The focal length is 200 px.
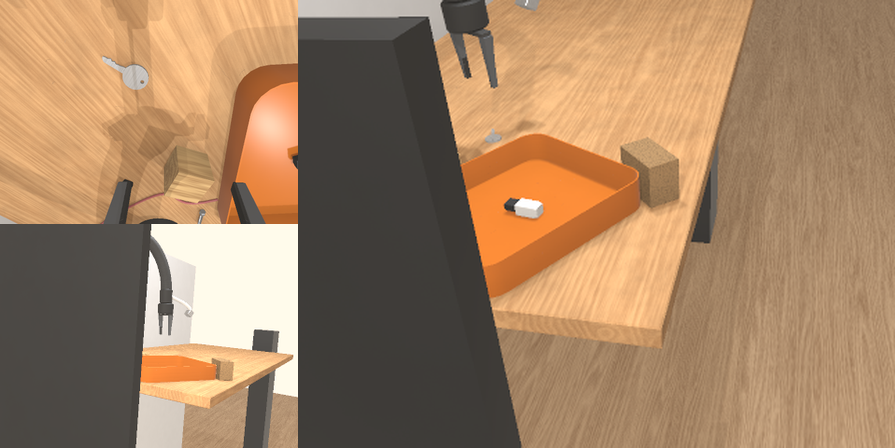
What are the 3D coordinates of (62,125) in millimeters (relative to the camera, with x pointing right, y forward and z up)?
(-103, 246, -17)

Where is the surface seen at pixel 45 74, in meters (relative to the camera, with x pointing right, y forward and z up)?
(-0.104, 0.213, 0.037)

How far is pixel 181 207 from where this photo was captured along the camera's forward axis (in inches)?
12.80

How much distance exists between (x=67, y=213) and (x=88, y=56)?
0.284 m

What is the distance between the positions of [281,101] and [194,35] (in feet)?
0.404

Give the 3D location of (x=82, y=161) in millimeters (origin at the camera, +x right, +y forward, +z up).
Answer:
(-90, 277, -68)

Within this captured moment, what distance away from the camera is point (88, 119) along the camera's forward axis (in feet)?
0.785

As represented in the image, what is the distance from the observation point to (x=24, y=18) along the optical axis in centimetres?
18.7

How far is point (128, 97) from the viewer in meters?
0.221

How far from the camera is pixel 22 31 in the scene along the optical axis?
0.631 feet

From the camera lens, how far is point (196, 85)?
0.683 ft

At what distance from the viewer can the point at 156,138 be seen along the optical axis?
0.249 m

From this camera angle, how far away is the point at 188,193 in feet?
0.764

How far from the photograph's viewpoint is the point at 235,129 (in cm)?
21.6
